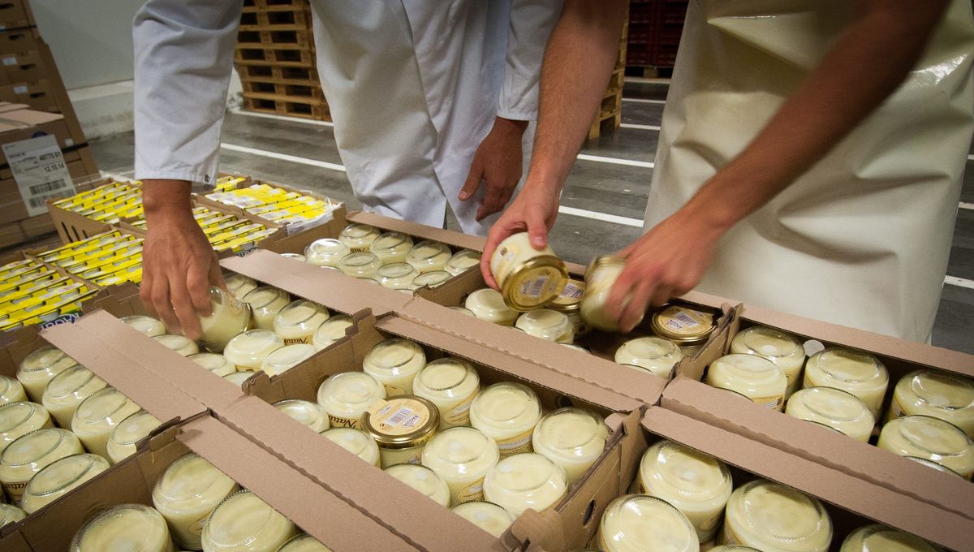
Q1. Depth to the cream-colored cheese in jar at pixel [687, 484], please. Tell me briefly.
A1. It's roughly 64.4 centimetres from the lens.

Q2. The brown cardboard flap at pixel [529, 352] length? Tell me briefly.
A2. Around 31.3 centimetres long.

